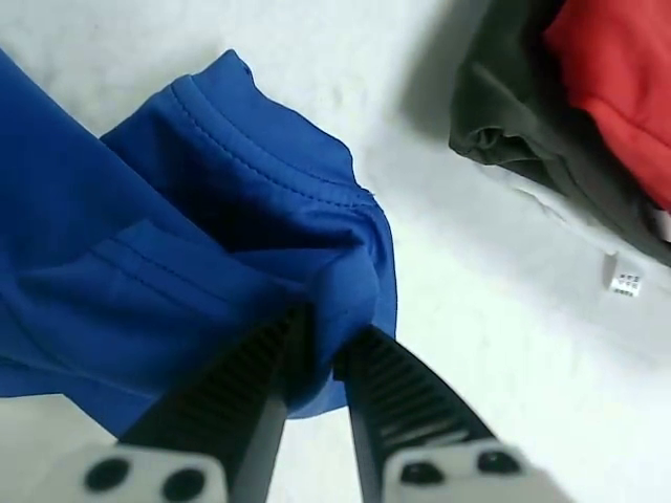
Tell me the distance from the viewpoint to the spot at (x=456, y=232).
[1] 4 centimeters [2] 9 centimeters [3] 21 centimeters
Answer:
[3]
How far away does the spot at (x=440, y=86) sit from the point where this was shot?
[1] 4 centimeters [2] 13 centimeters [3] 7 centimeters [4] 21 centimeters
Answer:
[4]
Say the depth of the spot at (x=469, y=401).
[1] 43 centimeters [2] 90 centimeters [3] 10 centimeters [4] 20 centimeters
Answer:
[4]
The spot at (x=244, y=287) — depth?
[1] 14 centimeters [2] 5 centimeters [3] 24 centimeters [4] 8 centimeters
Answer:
[1]
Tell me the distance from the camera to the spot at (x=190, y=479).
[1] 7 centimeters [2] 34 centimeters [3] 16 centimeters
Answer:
[1]
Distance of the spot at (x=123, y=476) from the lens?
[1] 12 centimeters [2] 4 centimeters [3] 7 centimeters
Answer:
[3]
